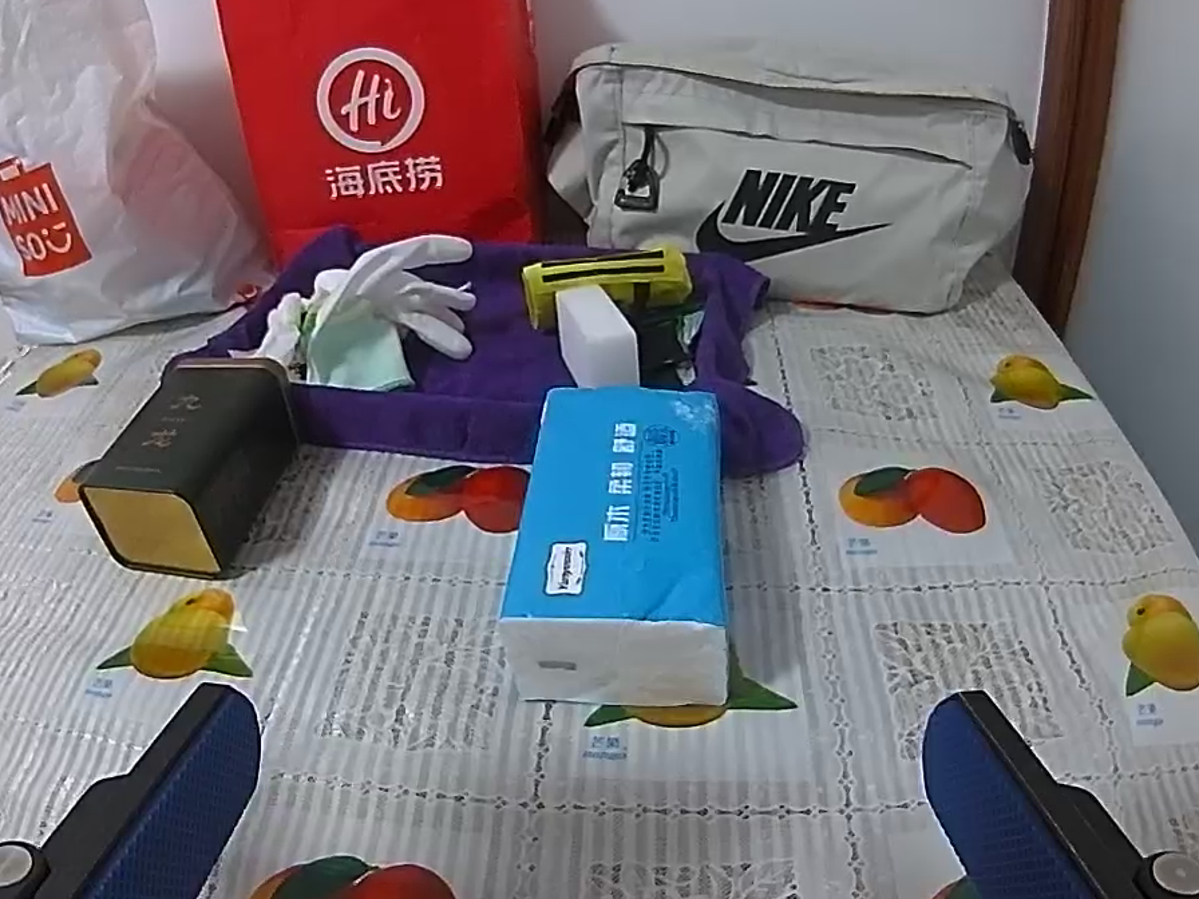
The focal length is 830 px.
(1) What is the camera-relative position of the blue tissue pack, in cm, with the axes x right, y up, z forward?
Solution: (0.9, -4.5, 32.3)
